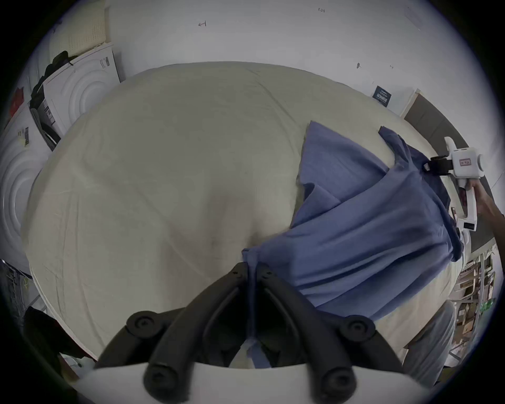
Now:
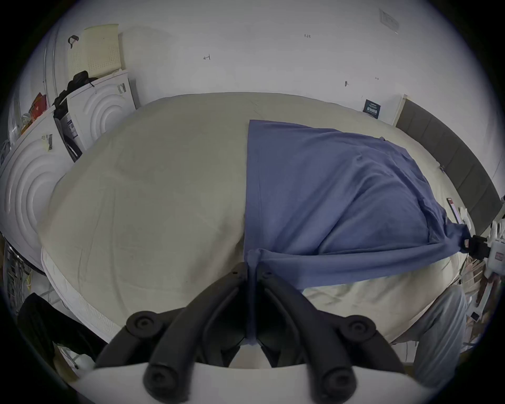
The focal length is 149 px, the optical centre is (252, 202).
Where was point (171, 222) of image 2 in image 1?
[137, 258]
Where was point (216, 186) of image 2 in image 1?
[200, 195]
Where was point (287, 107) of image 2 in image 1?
[295, 81]
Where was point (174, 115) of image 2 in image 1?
[156, 87]
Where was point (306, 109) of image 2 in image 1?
[316, 86]
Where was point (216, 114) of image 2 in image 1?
[207, 84]
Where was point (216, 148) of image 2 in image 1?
[202, 129]
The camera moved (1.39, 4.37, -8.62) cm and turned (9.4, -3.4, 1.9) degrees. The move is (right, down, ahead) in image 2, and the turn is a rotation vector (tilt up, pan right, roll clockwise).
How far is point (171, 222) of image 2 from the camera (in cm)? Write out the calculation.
Same point in image 1: (137, 258)
Lens distortion: too large to triangulate
Estimated depth ≈ 18.6 cm
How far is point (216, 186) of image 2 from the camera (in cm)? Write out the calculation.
Same point in image 1: (200, 195)
Lens distortion: small
Corrected for the turn = (200, 195) rotated by (-9.4, 3.4, -1.9) degrees = (210, 221)
Shift in y = 221 - 186 = 35 px
Pixels from centre = 221 - 202 = 19 px
Depth = (focal length × move down - pixels from centre × move ahead) / shift = (149 × 4.37 - 19 × (-8.62)) / 35 = (651.13 - (-163.78)) / 35 = 814.91 / 35 = 23.3 cm
